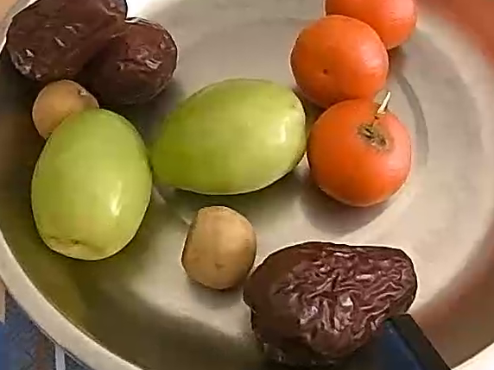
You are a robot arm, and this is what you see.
To correct an aim that landed on the green fruit near (235, 136) when the wrinkled dark brown date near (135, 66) was the target, which way in the image should it move, left or right? -> left
Starting your eye at the wrinkled dark fruit near (321, 300) in the image and moving it to the green fruit near (235, 136), does your gaze move right or left? -> left
Which of the wrinkled dark brown date or the green fruit near (235, 136) leaves more empty space between itself and the top of the image? -> the green fruit
If a robot used the wrinkled dark fruit near (321, 300)'s position as its estimate of where the wrinkled dark brown date is, which way would that estimate be off in the image, left or right? -> right
